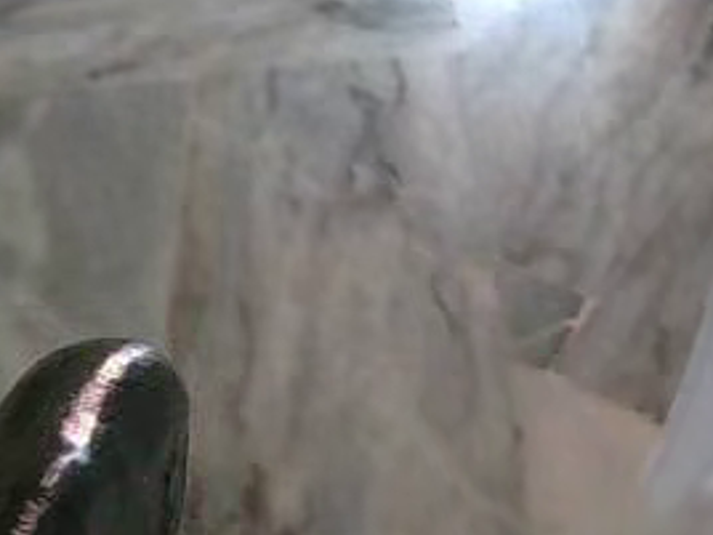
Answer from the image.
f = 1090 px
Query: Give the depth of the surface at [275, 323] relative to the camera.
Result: 973mm.
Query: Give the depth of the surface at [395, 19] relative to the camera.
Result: 1276mm.
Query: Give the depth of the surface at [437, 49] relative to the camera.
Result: 1232mm.
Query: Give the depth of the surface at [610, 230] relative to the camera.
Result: 1024mm.
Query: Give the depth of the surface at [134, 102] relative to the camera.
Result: 1203mm.
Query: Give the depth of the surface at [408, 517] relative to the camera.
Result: 834mm.
